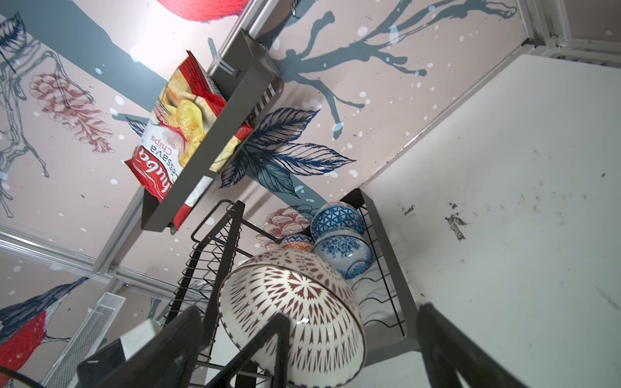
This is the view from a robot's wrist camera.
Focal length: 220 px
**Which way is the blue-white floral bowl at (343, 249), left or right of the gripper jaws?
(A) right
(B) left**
A

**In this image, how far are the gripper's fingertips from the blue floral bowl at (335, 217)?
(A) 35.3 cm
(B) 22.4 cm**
A

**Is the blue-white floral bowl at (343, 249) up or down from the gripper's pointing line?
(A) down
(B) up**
A

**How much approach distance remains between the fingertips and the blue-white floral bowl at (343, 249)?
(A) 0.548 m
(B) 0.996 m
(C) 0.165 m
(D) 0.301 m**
D

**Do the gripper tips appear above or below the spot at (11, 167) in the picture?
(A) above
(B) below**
B

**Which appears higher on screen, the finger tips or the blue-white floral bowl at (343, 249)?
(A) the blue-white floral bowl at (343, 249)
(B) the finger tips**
A

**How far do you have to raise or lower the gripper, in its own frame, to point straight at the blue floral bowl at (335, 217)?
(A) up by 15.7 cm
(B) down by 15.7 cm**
B

